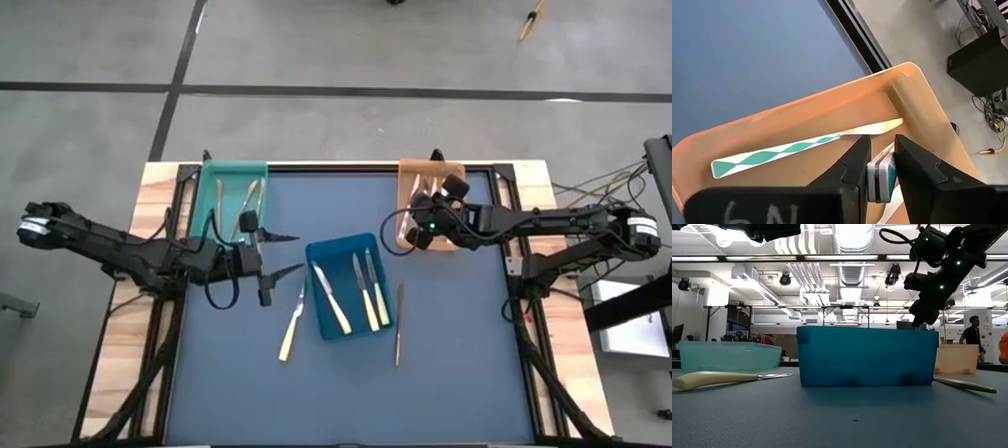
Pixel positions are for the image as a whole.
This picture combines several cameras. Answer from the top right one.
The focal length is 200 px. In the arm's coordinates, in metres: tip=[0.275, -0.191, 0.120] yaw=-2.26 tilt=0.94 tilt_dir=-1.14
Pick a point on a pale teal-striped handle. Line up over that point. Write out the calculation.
Pale teal-striped handle: pixel (878, 180)
Where the gripper would land: (813, 175)
Error right in the image ≈ -0.018 m (as if seen from straight overhead; perspective puts the point's pixel right of the landing spot)
Error up in the image ≈ -0.021 m
Image right, in the arm's axes = (cos(yaw), sin(yaw)) = (cos(-2.26), sin(-2.26)) = (-0.636, -0.772)
Image up, in the arm's axes = (-sin(yaw), cos(yaw)) = (0.772, -0.636)
Move = error right × image right + error up × image up = -0.018 × (-0.636, -0.772) + (-0.021) × (0.772, -0.636) = (-0.005, 0.027) m
Goal = tip + move = (0.275, -0.191) + (-0.005, 0.027) = (0.270, -0.164) m
Length of the move = √((-0.005)² + 0.027²) = 0.027 m
Already lined up (within 0.02 m)? 0.027 ≥ 0.02, so no
